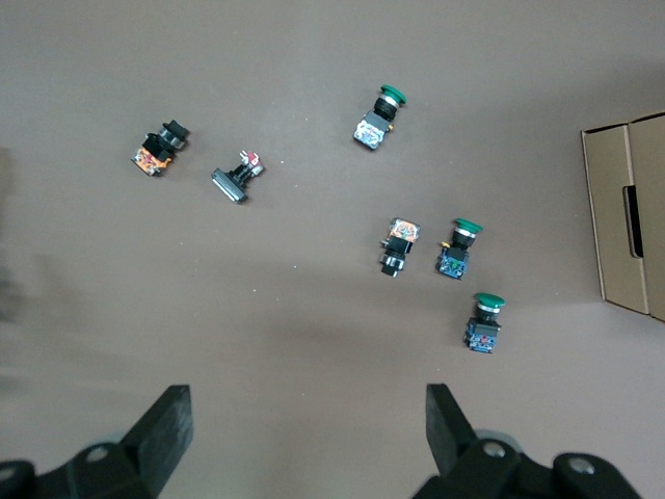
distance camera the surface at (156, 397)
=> Maybe 59.6 cm.
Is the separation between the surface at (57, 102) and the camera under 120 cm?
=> Yes
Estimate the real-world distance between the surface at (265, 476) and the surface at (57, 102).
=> 61.5 cm or so.
